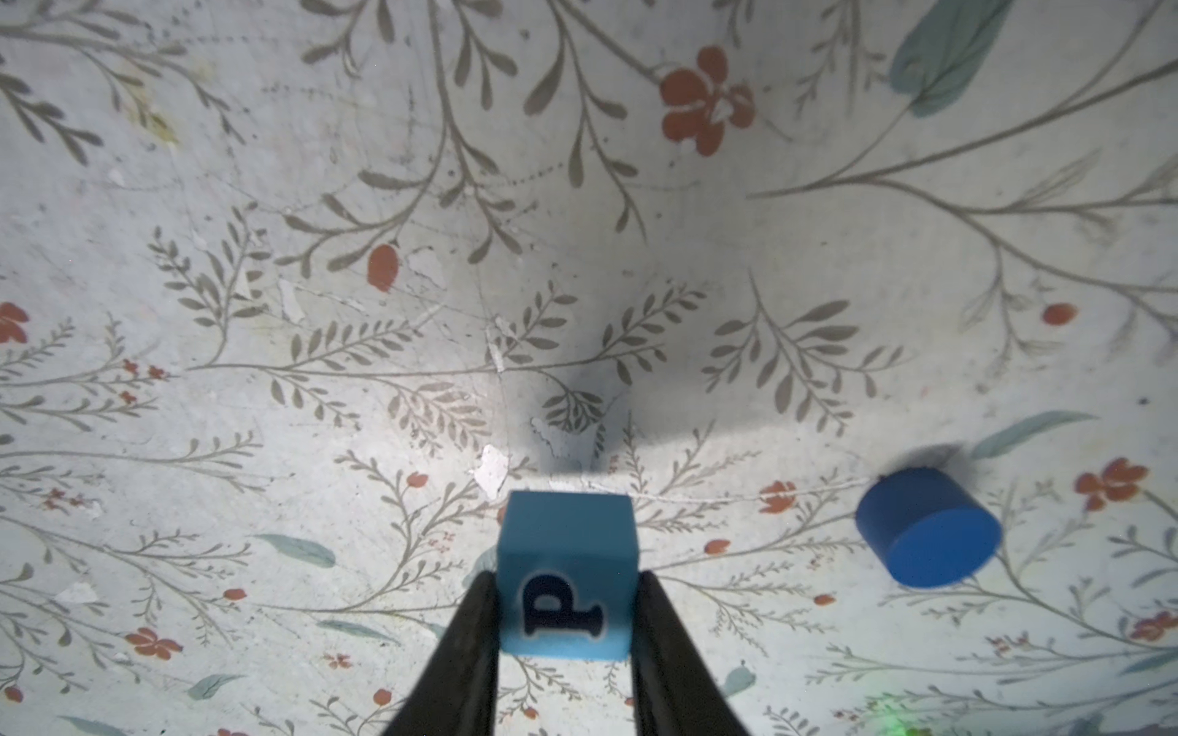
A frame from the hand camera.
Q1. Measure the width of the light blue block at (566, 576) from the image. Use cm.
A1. approximately 2.8 centimetres

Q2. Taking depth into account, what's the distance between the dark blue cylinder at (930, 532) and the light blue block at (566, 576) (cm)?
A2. approximately 10.4 centimetres

